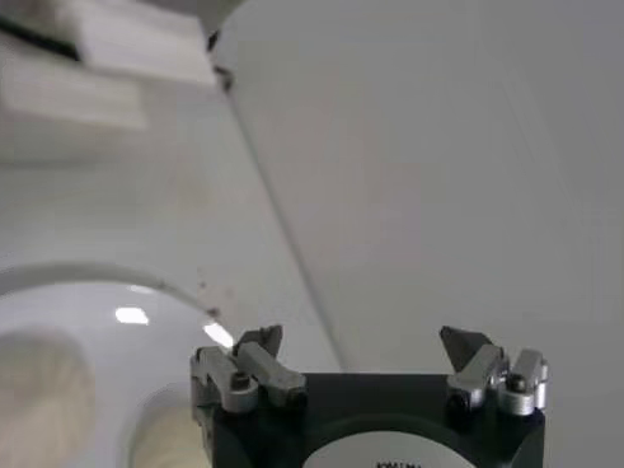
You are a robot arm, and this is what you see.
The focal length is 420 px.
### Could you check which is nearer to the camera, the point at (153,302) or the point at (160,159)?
The point at (153,302).

